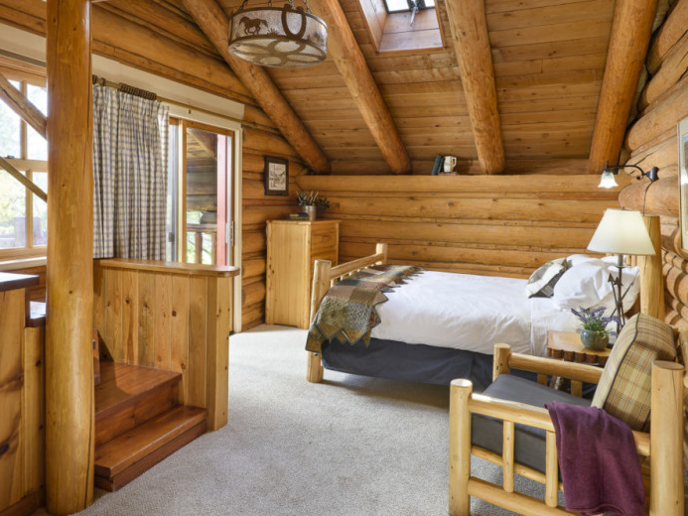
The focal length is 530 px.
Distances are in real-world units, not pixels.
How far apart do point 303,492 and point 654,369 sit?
1.56m

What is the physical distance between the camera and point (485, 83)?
4.25m

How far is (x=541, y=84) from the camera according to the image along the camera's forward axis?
4.56m

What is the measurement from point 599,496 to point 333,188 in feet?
15.7

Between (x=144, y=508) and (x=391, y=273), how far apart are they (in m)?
2.62

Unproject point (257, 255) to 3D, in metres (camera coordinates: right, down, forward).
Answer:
(-0.92, -0.03, 5.59)

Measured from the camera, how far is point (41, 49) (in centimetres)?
312

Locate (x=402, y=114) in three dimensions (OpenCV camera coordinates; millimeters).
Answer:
(593, -1452, 5329)

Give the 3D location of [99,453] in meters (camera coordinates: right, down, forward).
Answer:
(-1.17, 0.94, 2.51)

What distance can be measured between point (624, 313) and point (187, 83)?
3.72 meters

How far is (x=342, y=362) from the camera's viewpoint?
3.66m

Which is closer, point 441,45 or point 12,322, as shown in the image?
point 12,322

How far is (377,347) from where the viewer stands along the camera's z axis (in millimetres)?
3555

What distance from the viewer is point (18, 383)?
7.18 feet

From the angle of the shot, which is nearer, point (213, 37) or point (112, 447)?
point (112, 447)

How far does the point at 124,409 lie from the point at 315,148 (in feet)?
13.3

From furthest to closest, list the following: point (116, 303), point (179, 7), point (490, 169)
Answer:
point (490, 169)
point (179, 7)
point (116, 303)

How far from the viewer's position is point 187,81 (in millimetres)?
4370

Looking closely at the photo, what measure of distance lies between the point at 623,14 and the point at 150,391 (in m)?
3.76

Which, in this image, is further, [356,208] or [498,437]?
[356,208]

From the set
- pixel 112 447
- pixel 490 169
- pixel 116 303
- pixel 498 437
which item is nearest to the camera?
pixel 498 437

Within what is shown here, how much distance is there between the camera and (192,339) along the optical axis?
302 centimetres

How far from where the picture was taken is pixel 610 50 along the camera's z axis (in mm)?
3879
